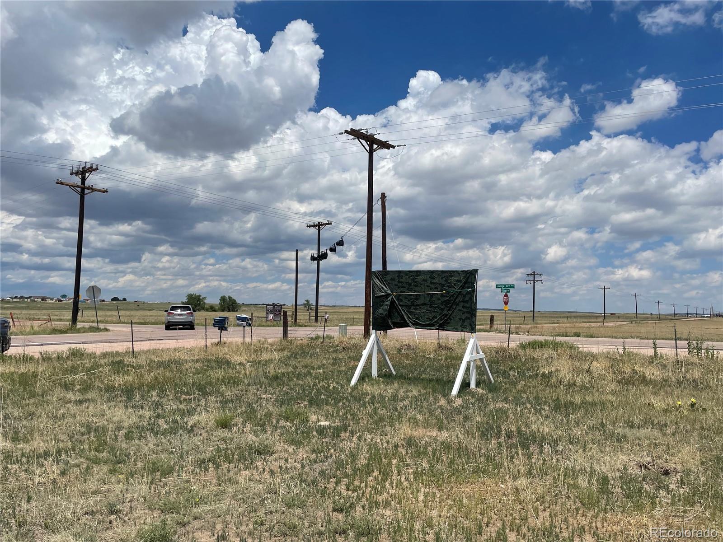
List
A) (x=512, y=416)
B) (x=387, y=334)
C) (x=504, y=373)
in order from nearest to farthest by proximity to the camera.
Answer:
(x=512, y=416) → (x=504, y=373) → (x=387, y=334)

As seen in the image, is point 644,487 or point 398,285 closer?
point 644,487

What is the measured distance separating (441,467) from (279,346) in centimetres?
1576

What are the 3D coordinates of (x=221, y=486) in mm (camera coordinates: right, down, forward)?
(-1547, 2378, 5492)

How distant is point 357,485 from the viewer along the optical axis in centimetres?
557

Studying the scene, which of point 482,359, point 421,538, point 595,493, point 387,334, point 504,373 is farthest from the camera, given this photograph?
point 387,334

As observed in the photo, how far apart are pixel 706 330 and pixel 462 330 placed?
57860 mm

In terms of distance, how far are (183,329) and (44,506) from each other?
3747 cm

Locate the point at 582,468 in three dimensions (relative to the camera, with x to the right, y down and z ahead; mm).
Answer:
(2650, 2368, 5969)

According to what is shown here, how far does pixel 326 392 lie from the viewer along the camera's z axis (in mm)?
11312

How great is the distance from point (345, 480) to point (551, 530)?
7.56 ft

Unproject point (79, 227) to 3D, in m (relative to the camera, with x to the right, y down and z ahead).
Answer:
(-20.62, -3.15, 36.41)

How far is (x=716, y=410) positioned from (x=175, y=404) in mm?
10213

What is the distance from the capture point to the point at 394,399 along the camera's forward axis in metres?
10.5

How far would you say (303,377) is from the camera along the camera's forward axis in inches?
525

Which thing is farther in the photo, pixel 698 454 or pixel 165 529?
pixel 698 454

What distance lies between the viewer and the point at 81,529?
443 cm

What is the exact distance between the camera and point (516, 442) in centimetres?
711

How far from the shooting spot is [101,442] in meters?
7.15

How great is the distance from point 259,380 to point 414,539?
349 inches

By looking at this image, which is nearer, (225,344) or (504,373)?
(504,373)

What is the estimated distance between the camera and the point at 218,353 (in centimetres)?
1836

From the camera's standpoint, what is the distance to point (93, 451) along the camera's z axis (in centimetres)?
675
